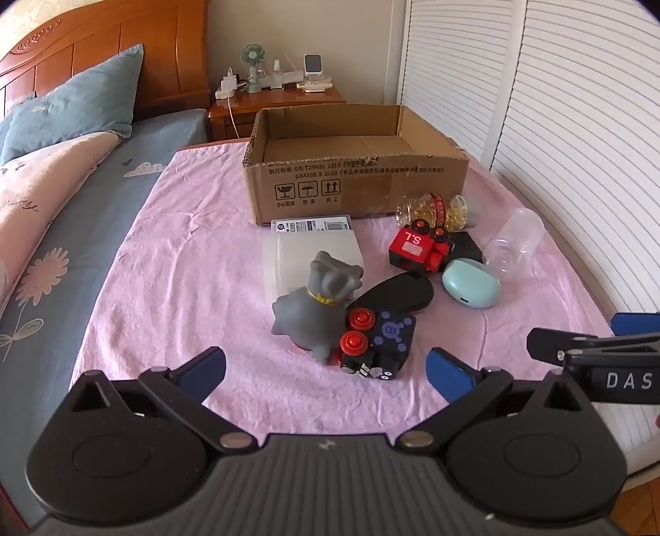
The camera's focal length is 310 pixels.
If one person said the toy car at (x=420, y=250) is left of the grey toy and another said the grey toy is left of the toy car, which claim would be right, the first claim or the second claim? -> the second claim
To carry something from the toy car over to the grey toy, which direction in the camera image does the arm travel, left or right? -> left
